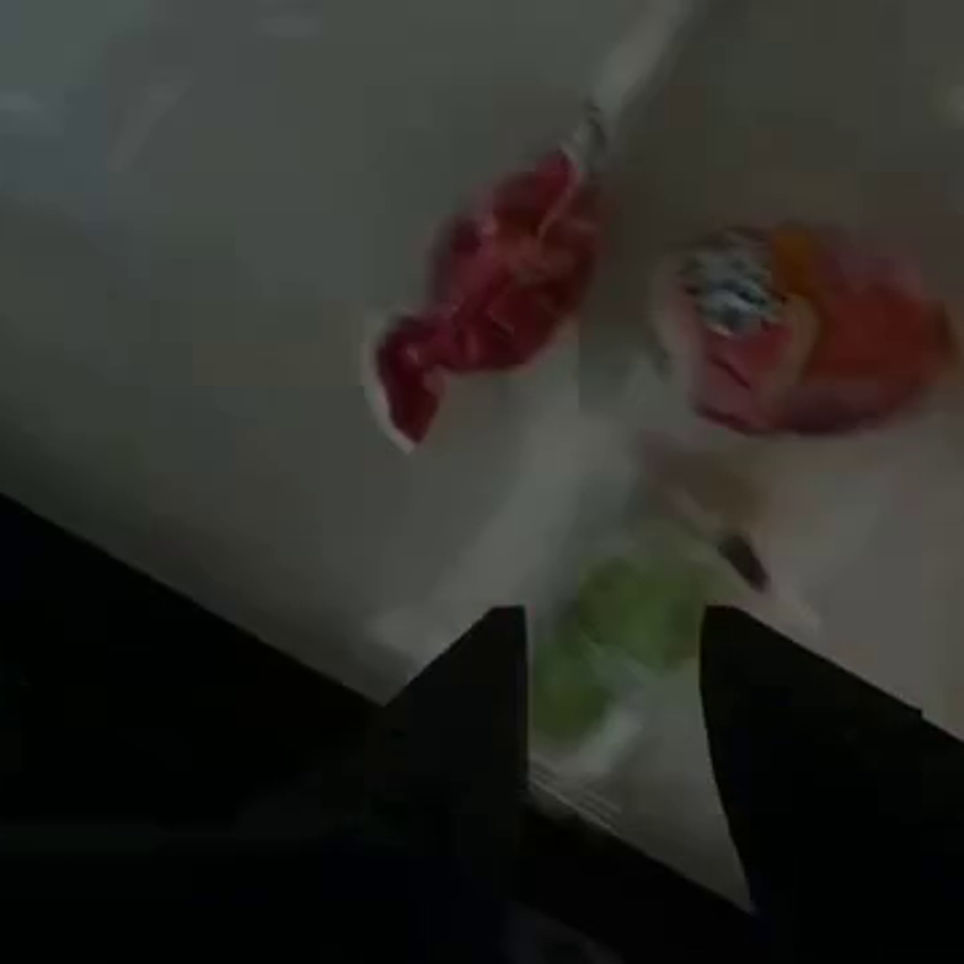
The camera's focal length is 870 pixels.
Question: up or down in the cam view to aim at the red wrapped candy near (480, 282)
Answer: Up

Question: How far apart are the jaw tips and the green candy near (622, 603)? No need to be exact. Don't use digits.
Answer: Five centimetres

Question: how much to move the arm left or right and up or down so it lines up with the orange-red lollipop near (791, 338)
No need to be exact. Don't use digits.
Answer: Right by three centimetres, then up by three centimetres

